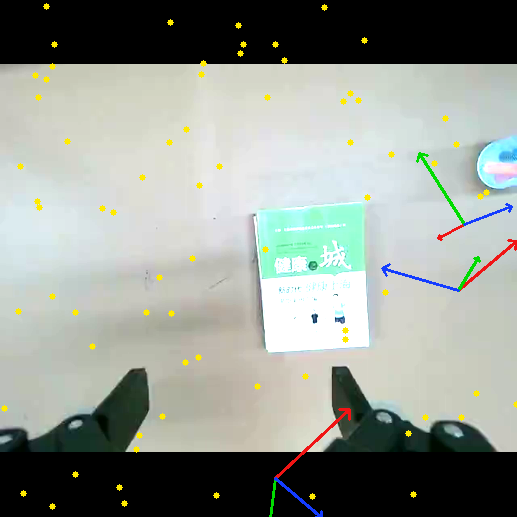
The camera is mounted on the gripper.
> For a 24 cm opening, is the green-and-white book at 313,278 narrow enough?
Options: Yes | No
Yes
